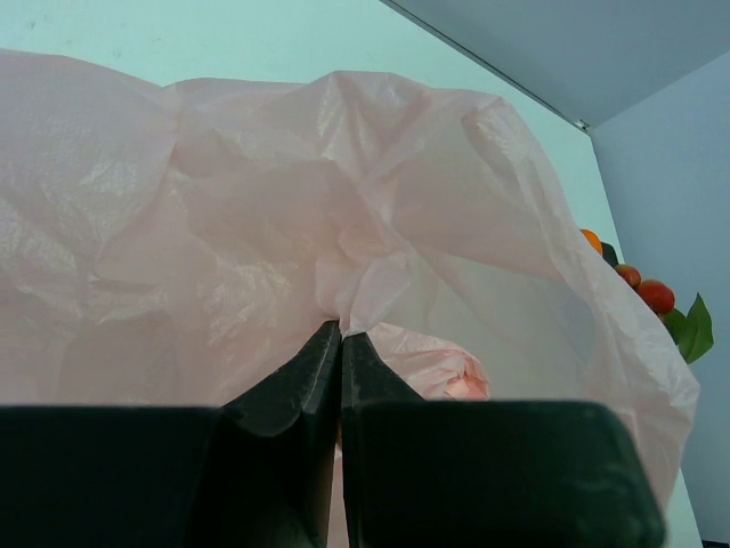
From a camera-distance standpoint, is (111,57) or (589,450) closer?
(589,450)

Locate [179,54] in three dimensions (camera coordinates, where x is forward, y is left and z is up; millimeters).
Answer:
(372, 152, 191)

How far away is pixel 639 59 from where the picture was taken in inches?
27.90

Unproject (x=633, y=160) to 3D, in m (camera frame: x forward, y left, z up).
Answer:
(0.794, -0.493, 0.217)

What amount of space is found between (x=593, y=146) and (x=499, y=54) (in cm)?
30.8

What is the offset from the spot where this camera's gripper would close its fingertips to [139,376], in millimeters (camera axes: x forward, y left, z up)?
(114, 126, -40)

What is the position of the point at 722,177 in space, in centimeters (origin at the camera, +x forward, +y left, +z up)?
(68.3, -56.3, 16.1)

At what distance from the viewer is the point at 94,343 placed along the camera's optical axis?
0.256 m

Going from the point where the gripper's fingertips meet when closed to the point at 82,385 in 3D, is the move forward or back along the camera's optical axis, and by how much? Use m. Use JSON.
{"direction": "forward", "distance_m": 0.104}

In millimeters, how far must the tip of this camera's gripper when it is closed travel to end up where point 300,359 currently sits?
41

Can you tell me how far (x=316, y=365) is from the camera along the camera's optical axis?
104 millimetres

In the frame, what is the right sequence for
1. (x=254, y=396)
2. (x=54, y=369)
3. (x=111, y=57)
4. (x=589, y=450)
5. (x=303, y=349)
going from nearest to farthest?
(x=589, y=450)
(x=254, y=396)
(x=303, y=349)
(x=54, y=369)
(x=111, y=57)

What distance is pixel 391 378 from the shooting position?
0.096m

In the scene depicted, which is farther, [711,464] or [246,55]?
[711,464]

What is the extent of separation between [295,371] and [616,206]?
2.858 ft

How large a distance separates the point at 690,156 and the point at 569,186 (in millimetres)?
200

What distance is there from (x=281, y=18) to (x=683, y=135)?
0.680m

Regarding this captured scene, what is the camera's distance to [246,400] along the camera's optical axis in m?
0.084

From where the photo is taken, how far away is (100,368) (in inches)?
10.12

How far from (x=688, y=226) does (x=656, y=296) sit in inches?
9.46

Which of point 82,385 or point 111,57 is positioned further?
point 111,57

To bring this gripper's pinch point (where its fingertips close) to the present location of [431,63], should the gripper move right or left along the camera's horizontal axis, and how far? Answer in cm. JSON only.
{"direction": "right", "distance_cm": 10.6}

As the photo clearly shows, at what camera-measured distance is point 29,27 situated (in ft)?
1.003

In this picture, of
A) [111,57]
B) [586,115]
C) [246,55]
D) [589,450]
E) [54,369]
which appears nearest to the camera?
[589,450]

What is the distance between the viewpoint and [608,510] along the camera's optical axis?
0.030m

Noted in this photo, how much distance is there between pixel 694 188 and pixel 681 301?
0.184 metres

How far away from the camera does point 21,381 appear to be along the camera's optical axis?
23.9 centimetres
